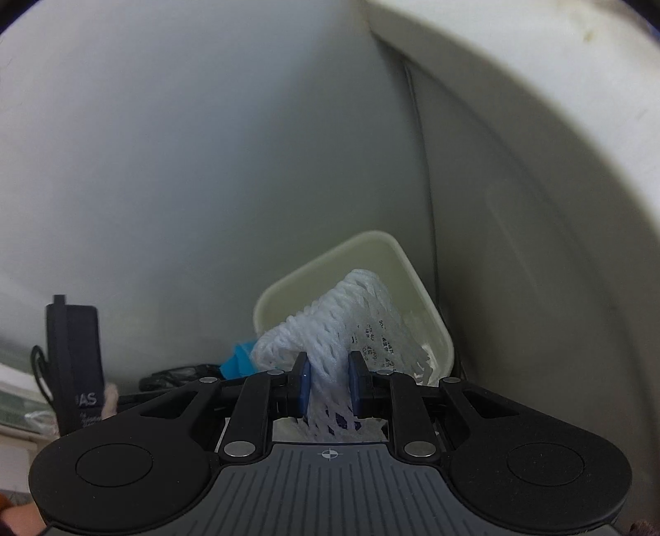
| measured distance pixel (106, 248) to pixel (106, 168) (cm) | 11 |
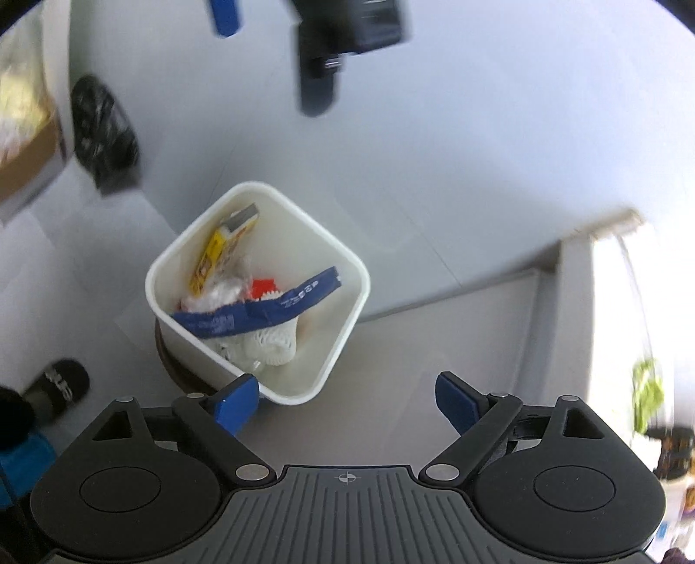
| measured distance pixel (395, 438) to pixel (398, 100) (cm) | 32 |
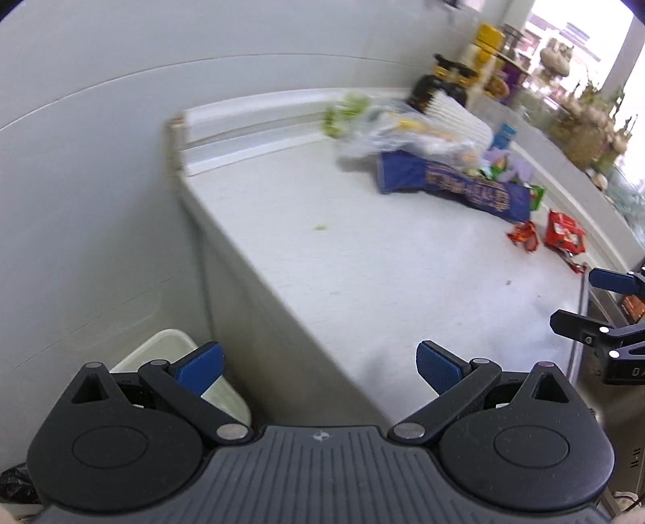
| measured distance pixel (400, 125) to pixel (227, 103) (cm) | 19 |
